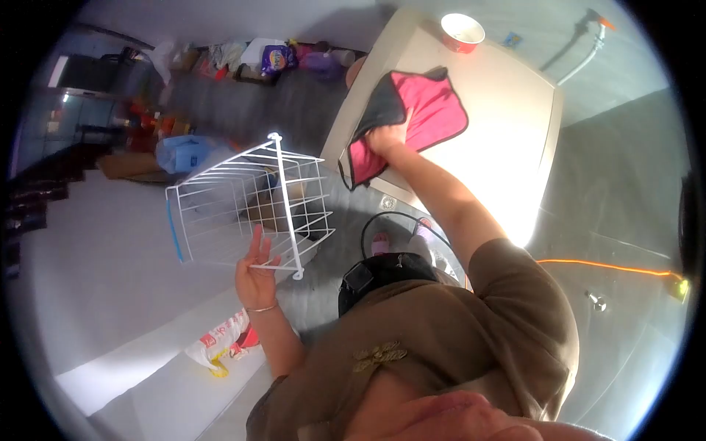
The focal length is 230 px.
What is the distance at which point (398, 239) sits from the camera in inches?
54.93

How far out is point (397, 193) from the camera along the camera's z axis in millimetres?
533

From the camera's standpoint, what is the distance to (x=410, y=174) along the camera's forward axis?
0.419 m

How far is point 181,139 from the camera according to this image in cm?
101.4

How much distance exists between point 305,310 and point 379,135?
152.2cm

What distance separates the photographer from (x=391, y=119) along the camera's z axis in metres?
0.486

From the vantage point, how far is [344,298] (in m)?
0.469

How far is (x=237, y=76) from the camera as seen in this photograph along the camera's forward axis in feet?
4.799

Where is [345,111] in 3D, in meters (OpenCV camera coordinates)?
(-0.018, -0.302, 0.531)

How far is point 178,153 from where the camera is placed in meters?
0.949

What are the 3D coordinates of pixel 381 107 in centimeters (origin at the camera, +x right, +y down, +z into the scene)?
(7.1, -29.5, 49.5)

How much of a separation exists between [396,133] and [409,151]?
73mm

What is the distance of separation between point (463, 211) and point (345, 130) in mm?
362

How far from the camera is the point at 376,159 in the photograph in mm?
524

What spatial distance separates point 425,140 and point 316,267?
122.1cm

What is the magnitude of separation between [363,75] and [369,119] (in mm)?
144

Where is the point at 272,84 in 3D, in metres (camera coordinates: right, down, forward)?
(-0.616, -1.114, 1.419)
